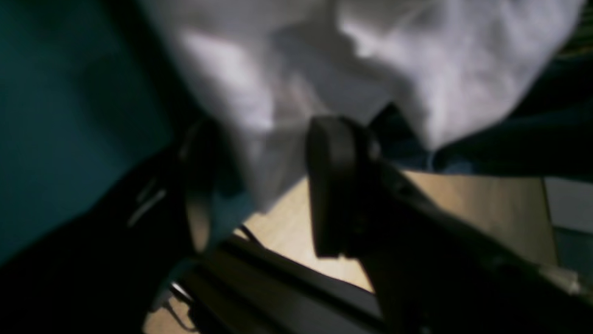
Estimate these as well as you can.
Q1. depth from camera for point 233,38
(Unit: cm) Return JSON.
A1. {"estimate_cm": 10.9}

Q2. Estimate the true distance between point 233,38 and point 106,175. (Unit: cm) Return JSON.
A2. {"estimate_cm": 6.1}

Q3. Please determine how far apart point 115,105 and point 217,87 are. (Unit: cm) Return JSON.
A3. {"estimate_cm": 3.3}

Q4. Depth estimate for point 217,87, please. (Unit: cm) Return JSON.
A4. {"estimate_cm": 10.6}

